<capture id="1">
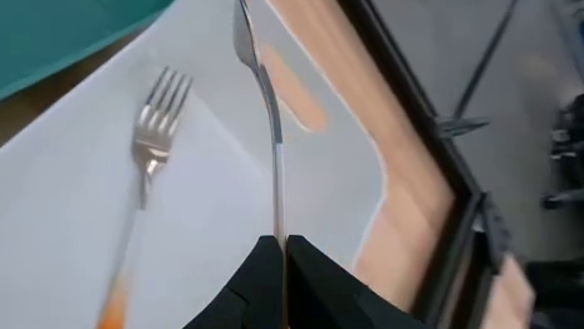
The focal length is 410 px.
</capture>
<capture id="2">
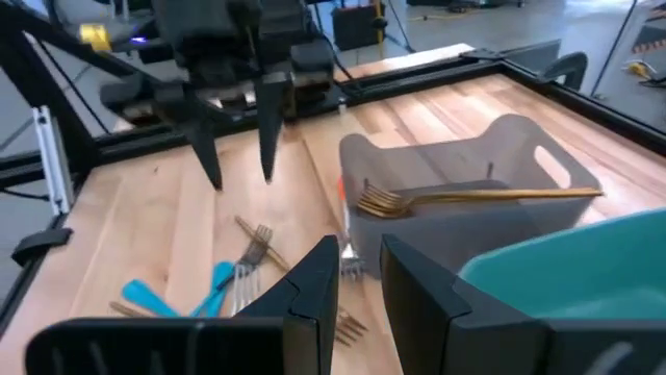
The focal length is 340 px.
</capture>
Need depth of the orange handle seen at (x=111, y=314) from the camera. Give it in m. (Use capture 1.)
0.184 metres
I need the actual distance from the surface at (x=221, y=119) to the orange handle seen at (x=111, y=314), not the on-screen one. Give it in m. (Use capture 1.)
0.131 metres
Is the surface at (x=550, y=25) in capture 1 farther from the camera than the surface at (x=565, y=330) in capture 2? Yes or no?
yes
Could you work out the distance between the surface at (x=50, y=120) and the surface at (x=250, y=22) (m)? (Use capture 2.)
0.398 metres
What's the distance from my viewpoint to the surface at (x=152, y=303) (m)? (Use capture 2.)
0.315 metres
